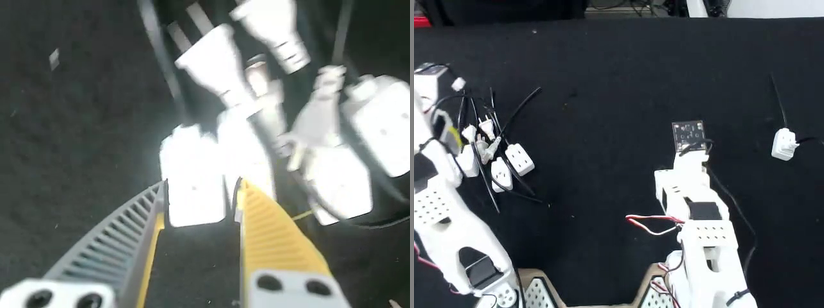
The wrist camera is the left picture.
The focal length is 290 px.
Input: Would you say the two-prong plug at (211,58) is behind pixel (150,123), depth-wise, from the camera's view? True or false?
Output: false
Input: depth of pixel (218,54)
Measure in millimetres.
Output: 129 millimetres
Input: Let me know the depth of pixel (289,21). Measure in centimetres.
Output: 12.4 centimetres
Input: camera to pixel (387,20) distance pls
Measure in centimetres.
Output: 13.7 centimetres
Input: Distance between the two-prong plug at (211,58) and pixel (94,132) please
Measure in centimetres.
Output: 7.7 centimetres
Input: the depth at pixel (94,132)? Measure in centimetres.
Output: 16.1 centimetres
